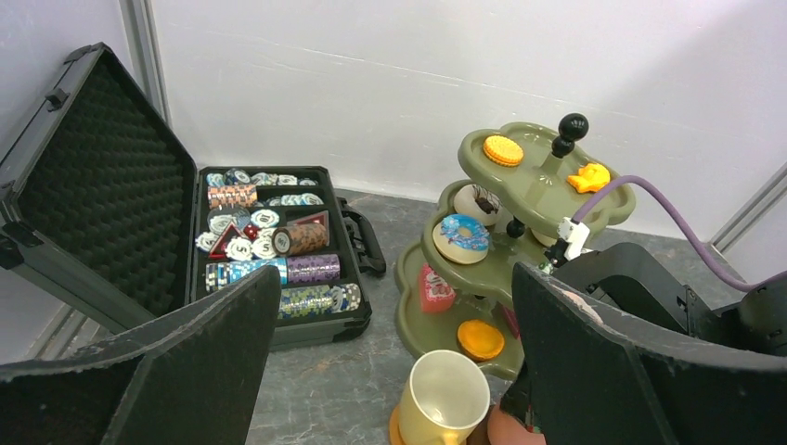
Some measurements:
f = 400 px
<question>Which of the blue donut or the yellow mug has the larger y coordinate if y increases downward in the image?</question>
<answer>The yellow mug</answer>
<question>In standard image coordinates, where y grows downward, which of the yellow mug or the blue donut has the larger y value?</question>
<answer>The yellow mug</answer>
